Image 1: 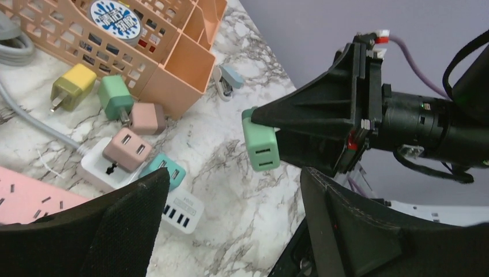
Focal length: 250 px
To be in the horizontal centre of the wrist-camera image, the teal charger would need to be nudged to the right.
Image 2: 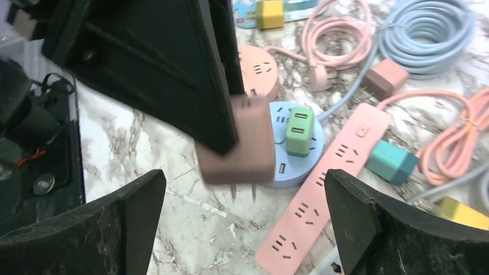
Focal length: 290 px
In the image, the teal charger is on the right.
